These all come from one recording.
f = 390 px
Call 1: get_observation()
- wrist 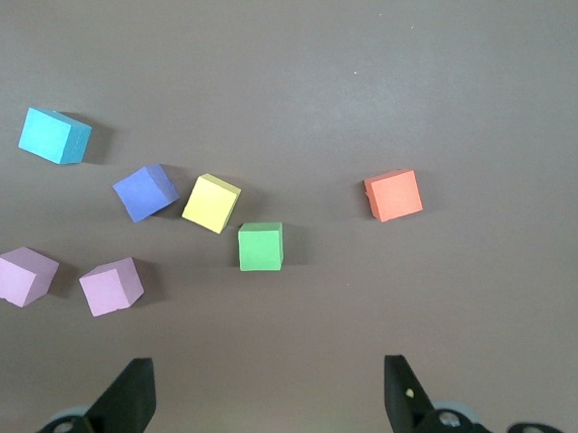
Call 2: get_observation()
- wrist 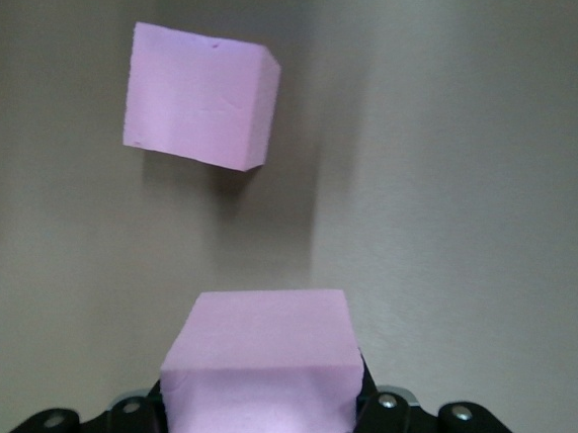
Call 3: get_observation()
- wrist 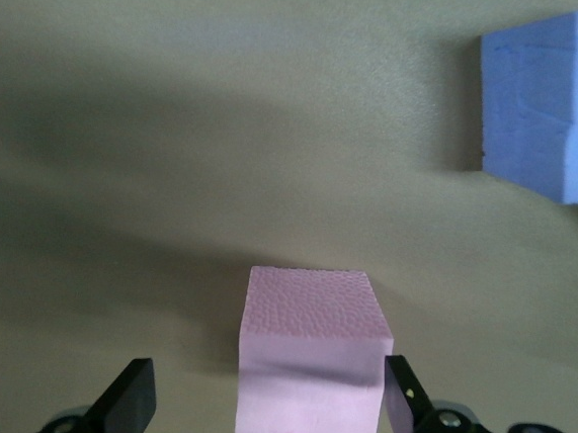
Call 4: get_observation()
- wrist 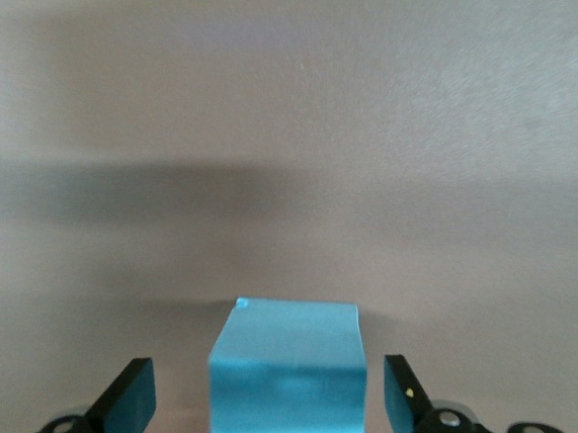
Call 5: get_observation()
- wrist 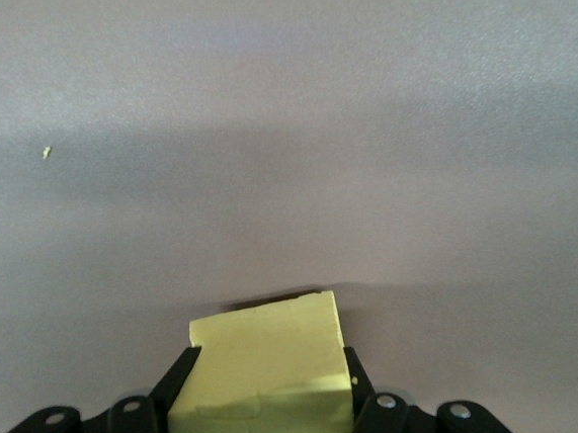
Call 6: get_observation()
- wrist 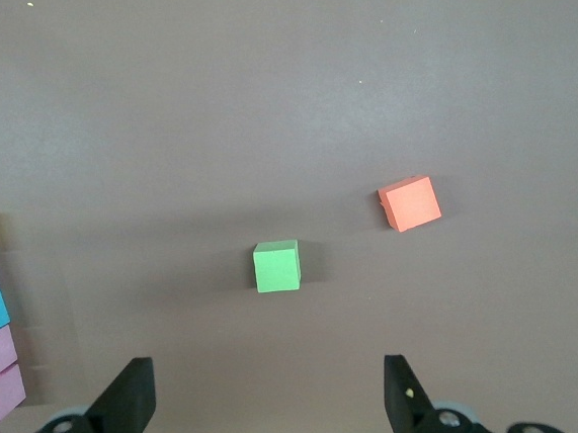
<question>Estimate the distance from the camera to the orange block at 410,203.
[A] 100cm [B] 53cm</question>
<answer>[B]</answer>
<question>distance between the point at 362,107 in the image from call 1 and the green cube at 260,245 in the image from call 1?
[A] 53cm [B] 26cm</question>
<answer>[B]</answer>
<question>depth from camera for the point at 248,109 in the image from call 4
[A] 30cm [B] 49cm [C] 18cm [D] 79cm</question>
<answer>[C]</answer>
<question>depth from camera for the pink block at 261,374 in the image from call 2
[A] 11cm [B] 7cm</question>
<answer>[A]</answer>
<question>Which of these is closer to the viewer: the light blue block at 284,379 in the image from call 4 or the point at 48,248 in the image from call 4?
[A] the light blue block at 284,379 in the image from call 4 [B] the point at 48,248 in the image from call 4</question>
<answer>[A]</answer>
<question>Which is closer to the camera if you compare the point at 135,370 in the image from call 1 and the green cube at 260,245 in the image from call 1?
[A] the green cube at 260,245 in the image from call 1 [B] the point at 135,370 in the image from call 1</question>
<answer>[B]</answer>
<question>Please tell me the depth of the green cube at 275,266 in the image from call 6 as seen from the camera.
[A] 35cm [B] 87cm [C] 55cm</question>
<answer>[C]</answer>
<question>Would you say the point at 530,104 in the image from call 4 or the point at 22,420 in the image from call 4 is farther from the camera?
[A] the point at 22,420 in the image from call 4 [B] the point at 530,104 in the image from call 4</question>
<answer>[A]</answer>
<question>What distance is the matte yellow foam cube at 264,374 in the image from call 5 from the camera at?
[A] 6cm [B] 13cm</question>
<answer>[B]</answer>
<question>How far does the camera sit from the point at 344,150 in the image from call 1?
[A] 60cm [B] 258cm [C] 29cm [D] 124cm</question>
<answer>[A]</answer>
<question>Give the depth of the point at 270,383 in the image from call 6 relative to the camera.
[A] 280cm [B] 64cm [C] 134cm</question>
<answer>[B]</answer>
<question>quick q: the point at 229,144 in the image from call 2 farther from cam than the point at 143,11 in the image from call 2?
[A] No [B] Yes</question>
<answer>[A]</answer>
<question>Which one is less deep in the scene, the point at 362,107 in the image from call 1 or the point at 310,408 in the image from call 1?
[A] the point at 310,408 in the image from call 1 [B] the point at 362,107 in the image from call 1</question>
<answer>[B]</answer>
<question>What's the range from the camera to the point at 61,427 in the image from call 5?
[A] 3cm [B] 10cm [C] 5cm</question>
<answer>[B]</answer>
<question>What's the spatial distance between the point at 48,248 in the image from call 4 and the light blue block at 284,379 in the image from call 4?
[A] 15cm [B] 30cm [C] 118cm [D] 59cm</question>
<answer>[A]</answer>
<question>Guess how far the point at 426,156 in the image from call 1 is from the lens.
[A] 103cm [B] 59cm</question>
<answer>[B]</answer>
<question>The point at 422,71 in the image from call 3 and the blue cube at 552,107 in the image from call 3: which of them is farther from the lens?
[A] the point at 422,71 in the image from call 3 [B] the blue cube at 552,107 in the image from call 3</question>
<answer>[A]</answer>
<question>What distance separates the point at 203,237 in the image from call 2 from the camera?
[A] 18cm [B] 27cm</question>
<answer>[B]</answer>
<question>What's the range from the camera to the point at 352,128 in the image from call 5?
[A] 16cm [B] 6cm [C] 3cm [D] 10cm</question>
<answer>[A]</answer>
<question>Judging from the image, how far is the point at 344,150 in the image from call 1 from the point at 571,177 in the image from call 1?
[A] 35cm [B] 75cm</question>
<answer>[A]</answer>
